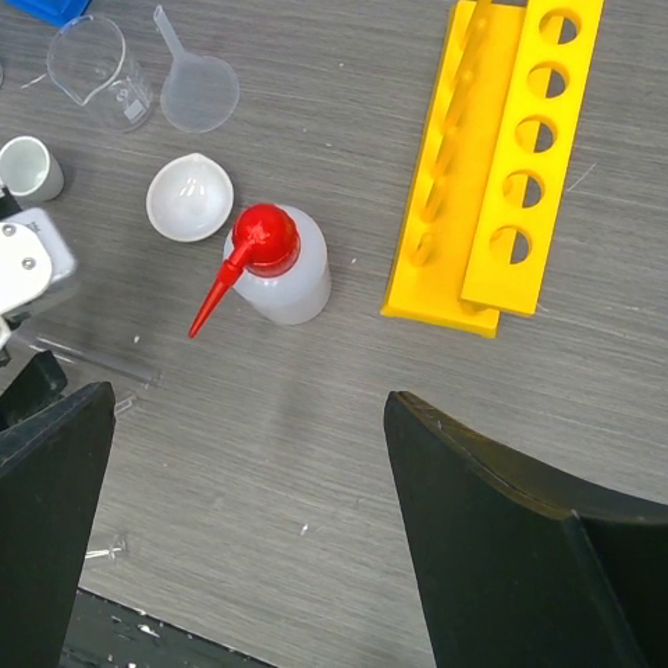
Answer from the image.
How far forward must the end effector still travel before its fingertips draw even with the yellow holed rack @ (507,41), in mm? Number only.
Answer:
305
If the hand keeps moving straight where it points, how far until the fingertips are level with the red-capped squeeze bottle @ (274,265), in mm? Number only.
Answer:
118
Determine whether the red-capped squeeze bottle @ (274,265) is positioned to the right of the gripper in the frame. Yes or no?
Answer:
Yes.
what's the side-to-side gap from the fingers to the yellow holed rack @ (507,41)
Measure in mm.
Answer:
right: 171
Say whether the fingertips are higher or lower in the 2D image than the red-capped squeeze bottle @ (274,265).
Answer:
Lower.
